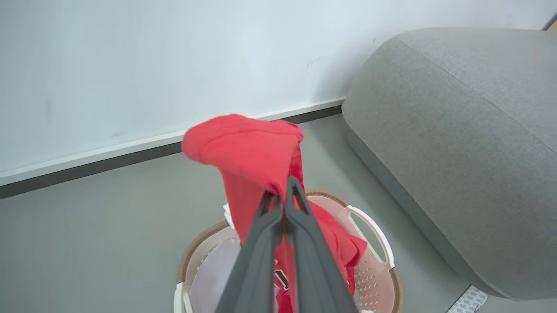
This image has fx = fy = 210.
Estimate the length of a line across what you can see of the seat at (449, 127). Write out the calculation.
Actual size ≈ 51.3 cm
Edge pixels: (449, 28), (449, 264)
Size in the image = 264 - 28 = 236 px
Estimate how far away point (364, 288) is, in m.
0.367
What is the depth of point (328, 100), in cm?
71.2
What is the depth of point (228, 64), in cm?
46.4
